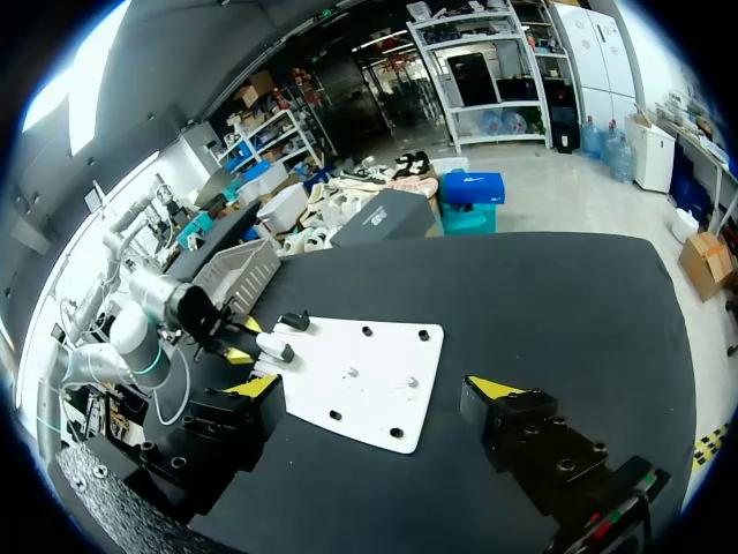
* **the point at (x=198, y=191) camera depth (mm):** 3394
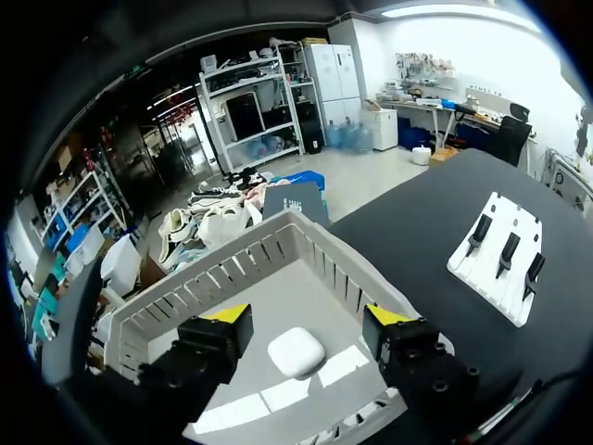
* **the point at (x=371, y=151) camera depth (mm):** 2627
